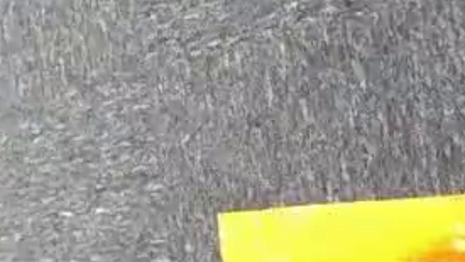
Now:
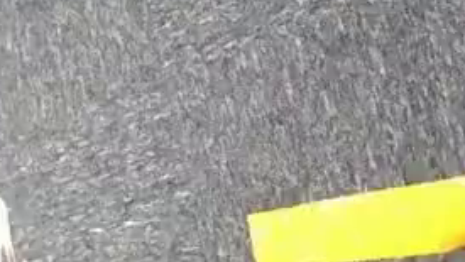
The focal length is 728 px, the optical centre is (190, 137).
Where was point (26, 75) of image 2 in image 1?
[6, 52]
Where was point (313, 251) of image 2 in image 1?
[280, 255]
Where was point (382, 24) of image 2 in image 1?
[367, 39]
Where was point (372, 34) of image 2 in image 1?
[356, 48]
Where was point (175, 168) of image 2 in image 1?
[149, 160]
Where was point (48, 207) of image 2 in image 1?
[19, 186]
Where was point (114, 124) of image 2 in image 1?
[91, 110]
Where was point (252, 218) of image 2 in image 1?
[222, 217]
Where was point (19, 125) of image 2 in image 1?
out of view
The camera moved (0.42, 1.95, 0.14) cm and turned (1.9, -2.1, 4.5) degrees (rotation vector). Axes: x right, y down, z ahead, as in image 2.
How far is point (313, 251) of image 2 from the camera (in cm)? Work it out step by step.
In image 1: (280, 255)
Lens distortion: small
Without the rotation = (280, 255) rotated by (-1.9, 2.1, -4.5) degrees = (318, 272)
Parallax in y = 272 - 251 = 21 px
Pixels from centre = 272 - 137 = 135 px
Depth = (focal length × move down - pixels from centre × move ahead) / parallax = (728 × 1.95 - 135 × 0.14) / 21 = (1419.6 - 18.9) / 21 = 1400.7 / 21 = 66.7 cm
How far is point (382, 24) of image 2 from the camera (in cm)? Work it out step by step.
In image 1: (367, 39)
Lens distortion: small
Without the rotation = (367, 39) rotated by (-1.9, 2.1, -4.5) degrees = (387, 48)
Parallax in y = 48 - 24 = 24 px
Pixels from centre = 48 - 137 = -89 px
Depth = (focal length × move down - pixels from centre × move ahead) / parallax = (728 × 1.95 - (-89) × 0.14) / 24 = (1419.6 - (-12.46)) / 24 = 1432.06 / 24 = 59.7 cm
